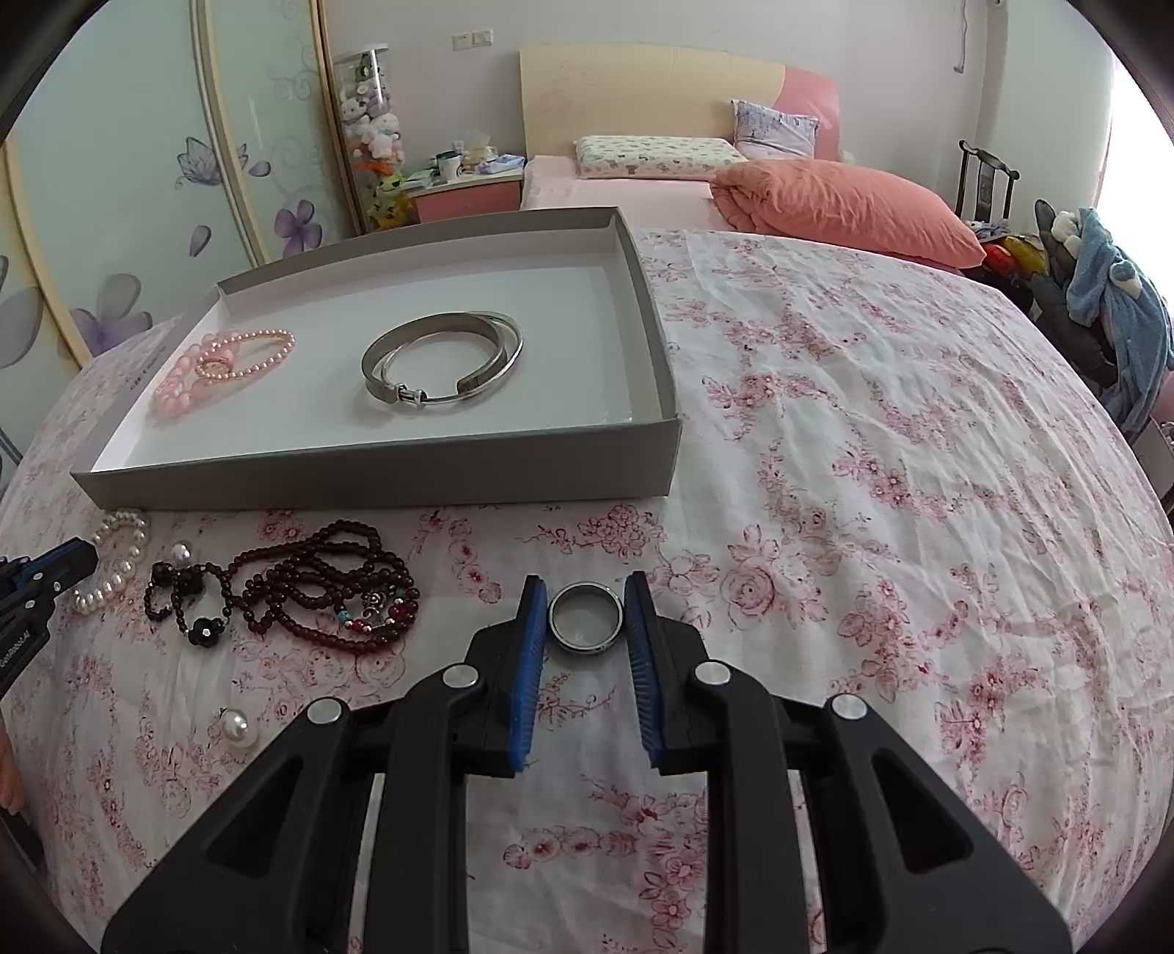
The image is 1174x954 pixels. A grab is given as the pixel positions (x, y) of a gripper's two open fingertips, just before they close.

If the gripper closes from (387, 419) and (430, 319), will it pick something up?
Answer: Yes

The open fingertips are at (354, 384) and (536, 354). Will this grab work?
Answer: Yes

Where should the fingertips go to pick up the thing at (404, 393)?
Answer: [[357, 388], [533, 332]]

